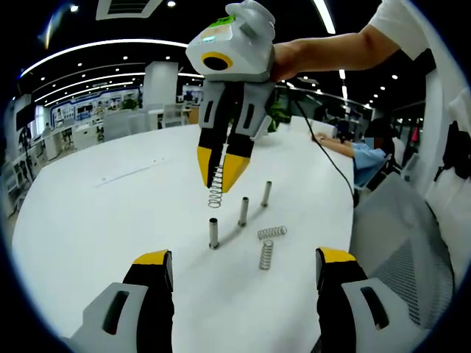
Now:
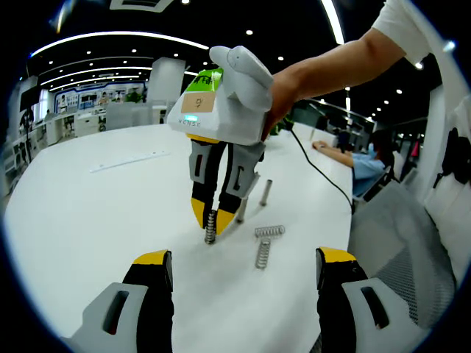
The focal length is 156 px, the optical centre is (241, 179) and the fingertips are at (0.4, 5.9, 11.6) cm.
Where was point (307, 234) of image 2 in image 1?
[310, 234]
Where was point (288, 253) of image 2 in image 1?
[291, 253]
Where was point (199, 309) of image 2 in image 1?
[206, 312]
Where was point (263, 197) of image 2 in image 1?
[264, 198]
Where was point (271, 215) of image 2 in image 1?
[273, 216]
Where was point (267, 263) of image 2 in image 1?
[270, 265]
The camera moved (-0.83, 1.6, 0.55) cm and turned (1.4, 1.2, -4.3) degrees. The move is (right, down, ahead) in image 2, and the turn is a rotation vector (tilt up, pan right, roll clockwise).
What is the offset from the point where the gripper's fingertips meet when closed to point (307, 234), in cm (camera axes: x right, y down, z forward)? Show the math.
Match in image 1: (310, 234)
Lens distortion: too large to triangulate
Estimated depth: about 27.2 cm
Right of the camera: about 13.0 cm
Down from the camera: about 11.0 cm
Offset = (right, down, depth) - fingertips = (13.0, 11.0, 27.2) - (0.4, 5.9, 11.6) = (12.6, 5.1, 15.6) cm
Would the fingertips close on that exact spot? no
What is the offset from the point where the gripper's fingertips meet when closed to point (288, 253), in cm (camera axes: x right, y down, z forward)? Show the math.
Match in image 1: (291, 253)
Lens distortion: too large to triangulate
Estimated depth: about 22.6 cm
Right of the camera: about 7.7 cm
Down from the camera: about 12.2 cm
Offset = (right, down, depth) - fingertips = (7.7, 12.2, 22.6) - (0.4, 5.9, 11.6) = (7.3, 6.3, 11.0) cm
Would the fingertips close on that exact spot? no
